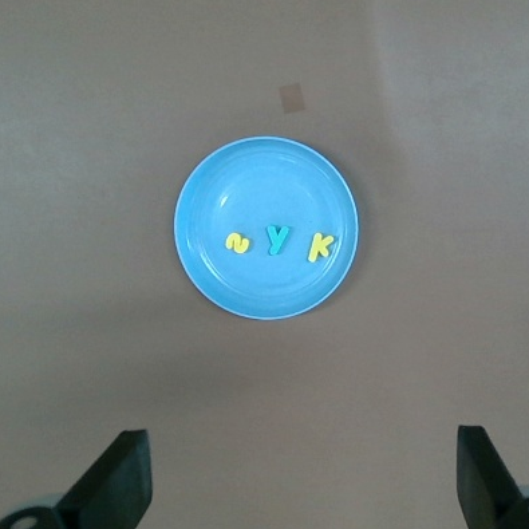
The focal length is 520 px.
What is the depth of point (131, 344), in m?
0.598
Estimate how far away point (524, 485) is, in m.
0.616
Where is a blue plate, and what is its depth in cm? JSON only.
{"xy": [256, 185], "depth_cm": 57.5}
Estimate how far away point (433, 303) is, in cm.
59.4
